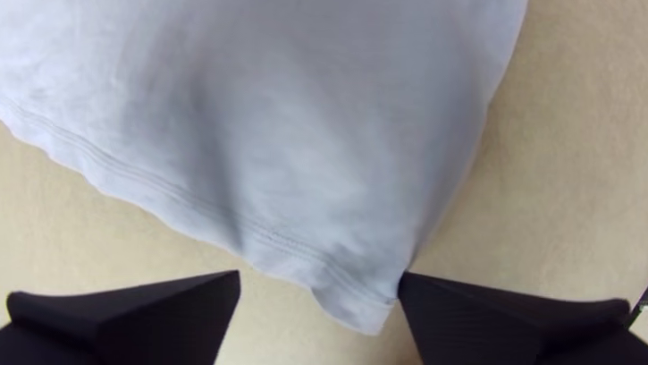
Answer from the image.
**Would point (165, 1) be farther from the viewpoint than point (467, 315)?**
yes

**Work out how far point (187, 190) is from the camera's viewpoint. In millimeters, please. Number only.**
116

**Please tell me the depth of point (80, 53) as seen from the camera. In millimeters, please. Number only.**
107

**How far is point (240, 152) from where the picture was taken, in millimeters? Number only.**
113

